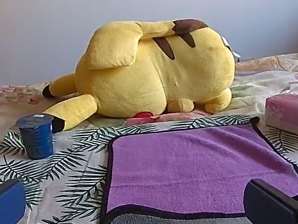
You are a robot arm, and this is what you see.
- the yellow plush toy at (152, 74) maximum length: 47 cm
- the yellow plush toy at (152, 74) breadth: 21 cm
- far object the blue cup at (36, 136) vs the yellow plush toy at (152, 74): The yellow plush toy
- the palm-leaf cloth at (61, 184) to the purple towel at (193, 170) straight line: 20 cm
